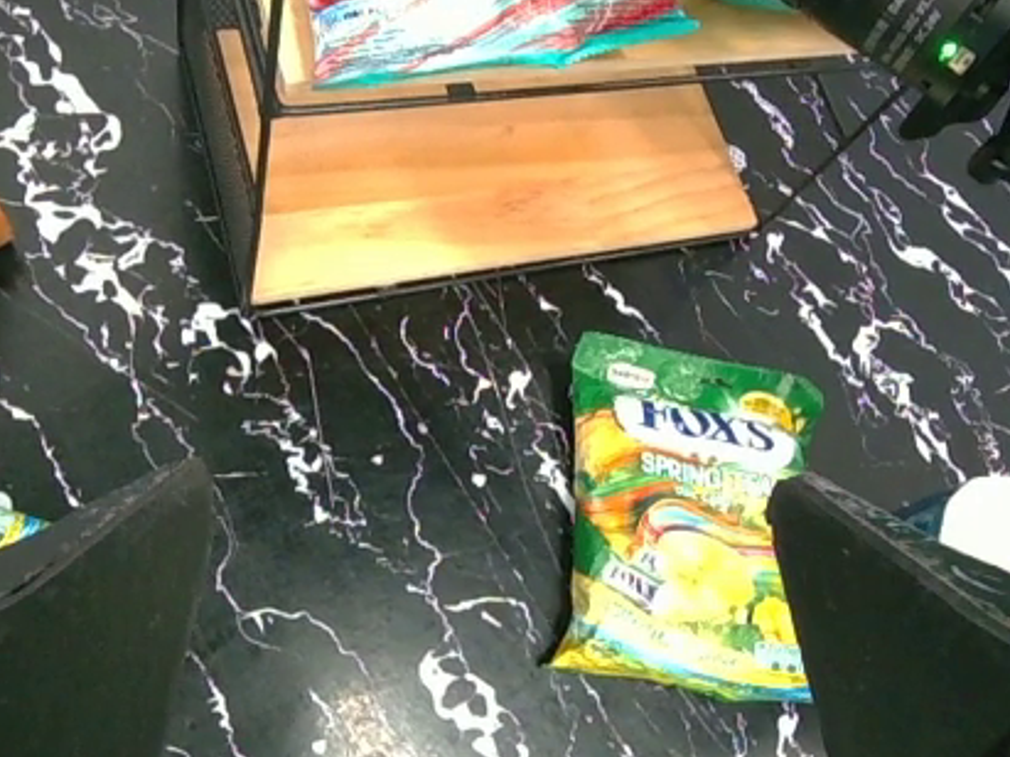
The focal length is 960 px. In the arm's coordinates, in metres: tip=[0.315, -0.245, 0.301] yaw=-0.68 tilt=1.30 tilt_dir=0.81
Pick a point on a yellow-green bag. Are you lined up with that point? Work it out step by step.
Yellow-green bag: at (686, 544)
Spot straight below the gripper: (300, 681)
Offset right in the picture ≈ 0.166 m
Offset up in the picture ≈ 0.065 m
Picture right, in the arm's axes = (cos(yaw), sin(yaw)) = (cos(-0.68), sin(-0.68)) = (0.778, -0.629)
Picture up, in the arm's axes = (-sin(yaw), cos(yaw)) = (0.629, 0.778)
Move = offset right * picture right + offset up * picture up = 0.166 * (0.778, -0.629) + 0.065 * (0.629, 0.778) = (0.170, -0.054) m
Goal = tip + move = (0.315, -0.245) + (0.170, -0.054) = (0.485, -0.299) m
Length of the move = sqrt(0.170^2 + (-0.054)^2) = 0.178 m
Lined up (within 0.02 m)? 0.178 >= 0.02, so no
